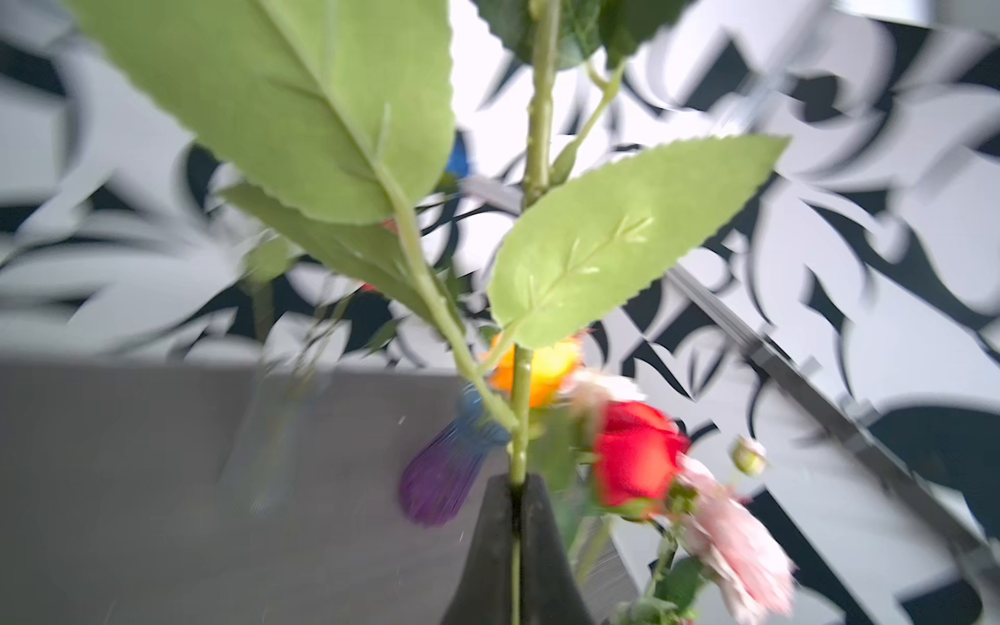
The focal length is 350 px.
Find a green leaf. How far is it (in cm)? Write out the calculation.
Position in the image: (682, 176)
Endpoints: (596, 170), (668, 267)
Span in pixels = √((668 - 596)² + (267 - 170)²) = 121 px
True span ≈ 2.4 cm
Depth = focal length · true span / span in pixels = 350 · 2.4 / 121 = 6.9 cm
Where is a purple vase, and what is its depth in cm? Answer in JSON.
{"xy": [439, 500], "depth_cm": 51.7}
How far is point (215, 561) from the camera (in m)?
0.40
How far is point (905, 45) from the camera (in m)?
0.54
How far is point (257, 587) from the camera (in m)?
0.40
